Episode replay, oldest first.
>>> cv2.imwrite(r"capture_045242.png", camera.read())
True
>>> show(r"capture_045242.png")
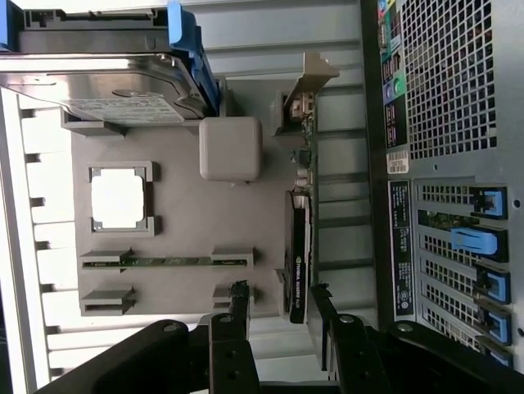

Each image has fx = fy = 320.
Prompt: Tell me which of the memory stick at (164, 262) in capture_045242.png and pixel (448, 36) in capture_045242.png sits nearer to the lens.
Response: pixel (448, 36) in capture_045242.png

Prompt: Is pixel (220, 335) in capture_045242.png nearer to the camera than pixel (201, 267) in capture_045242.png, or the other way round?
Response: pixel (220, 335) in capture_045242.png

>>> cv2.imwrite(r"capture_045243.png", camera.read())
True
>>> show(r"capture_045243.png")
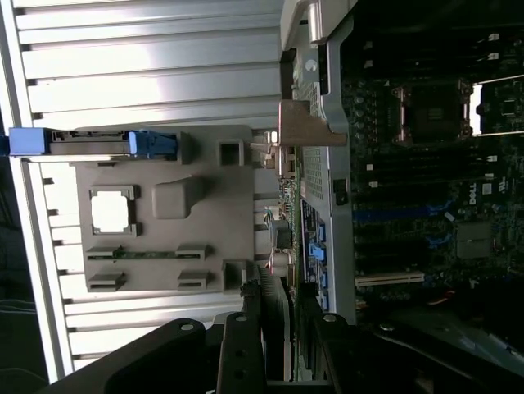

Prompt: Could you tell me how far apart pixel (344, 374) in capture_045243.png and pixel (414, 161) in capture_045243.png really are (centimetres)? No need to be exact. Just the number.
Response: 36

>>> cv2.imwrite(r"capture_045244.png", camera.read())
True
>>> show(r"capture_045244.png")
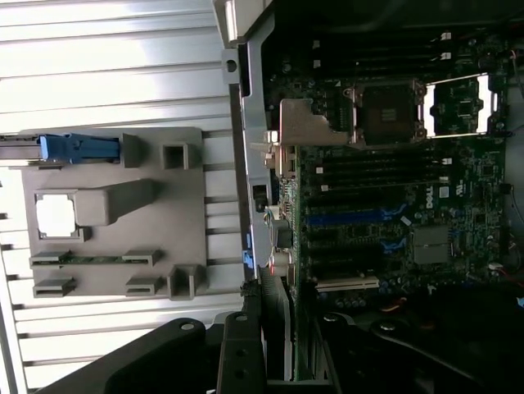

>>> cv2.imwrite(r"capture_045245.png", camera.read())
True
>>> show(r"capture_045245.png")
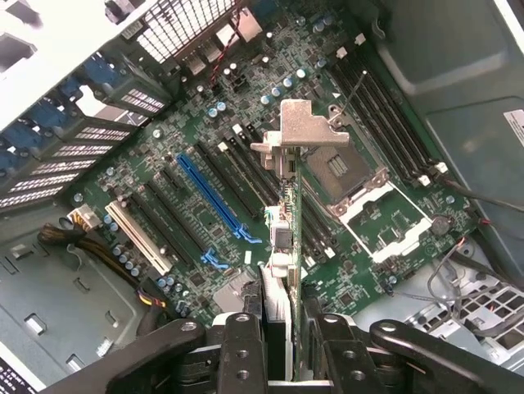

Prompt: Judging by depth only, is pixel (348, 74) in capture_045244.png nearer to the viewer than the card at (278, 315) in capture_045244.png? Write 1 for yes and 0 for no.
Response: 0

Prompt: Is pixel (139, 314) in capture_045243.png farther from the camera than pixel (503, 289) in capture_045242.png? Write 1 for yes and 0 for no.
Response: 1

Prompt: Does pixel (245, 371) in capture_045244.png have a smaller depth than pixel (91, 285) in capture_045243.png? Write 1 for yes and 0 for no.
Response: 1

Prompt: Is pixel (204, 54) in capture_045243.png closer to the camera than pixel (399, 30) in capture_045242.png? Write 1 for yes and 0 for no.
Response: 0

